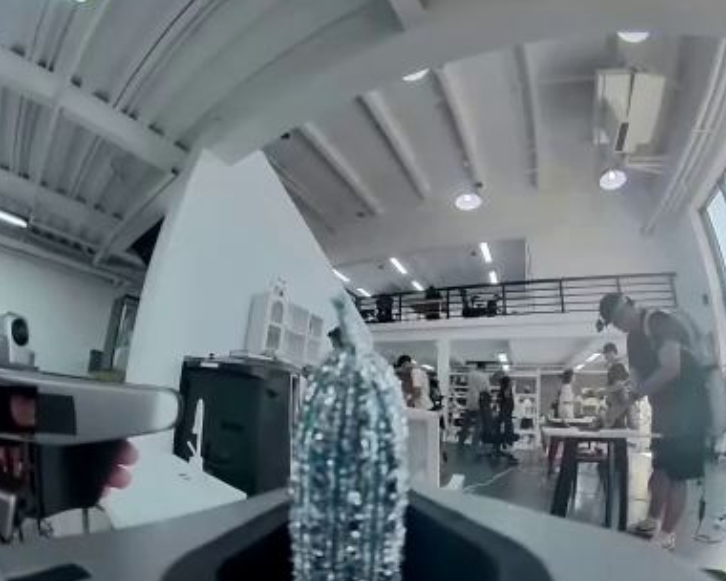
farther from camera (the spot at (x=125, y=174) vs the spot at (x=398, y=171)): the spot at (x=398, y=171)
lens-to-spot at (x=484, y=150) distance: 5.0 m
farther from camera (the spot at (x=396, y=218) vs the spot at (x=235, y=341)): the spot at (x=396, y=218)
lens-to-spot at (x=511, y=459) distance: 3.7 m
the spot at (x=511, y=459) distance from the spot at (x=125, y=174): 6.0 m
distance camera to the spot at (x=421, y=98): 4.3 m
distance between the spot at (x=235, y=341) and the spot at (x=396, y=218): 5.1 m
